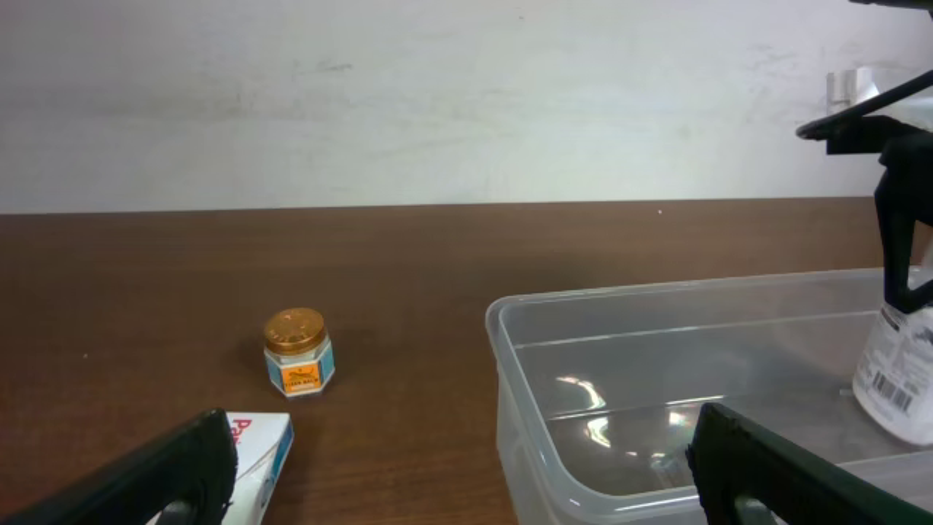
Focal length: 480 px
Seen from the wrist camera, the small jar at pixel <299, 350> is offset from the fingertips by eleven centimetres to the left.
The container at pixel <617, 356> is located twenty-two centimetres from the end effector's fingertips.
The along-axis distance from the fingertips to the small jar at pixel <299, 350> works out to eighteen centimetres.
